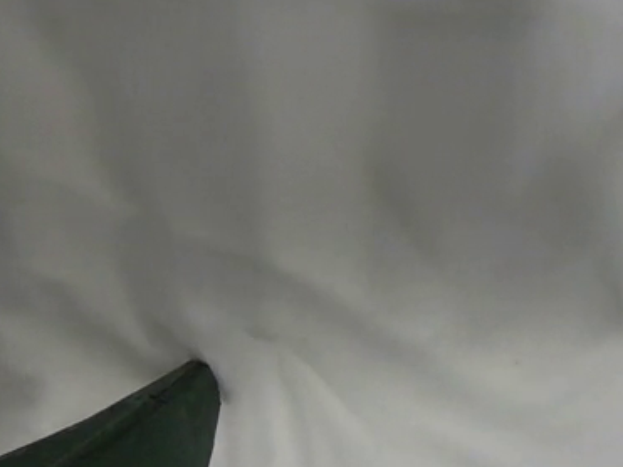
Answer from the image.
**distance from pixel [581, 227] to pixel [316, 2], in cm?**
6.5 cm.

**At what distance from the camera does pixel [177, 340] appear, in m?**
0.150 m.

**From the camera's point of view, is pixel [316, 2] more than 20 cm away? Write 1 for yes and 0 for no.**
0

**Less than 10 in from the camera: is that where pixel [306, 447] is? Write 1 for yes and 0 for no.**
1

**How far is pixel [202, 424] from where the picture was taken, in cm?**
14.1 cm.

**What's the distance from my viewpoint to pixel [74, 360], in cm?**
15.2 cm.

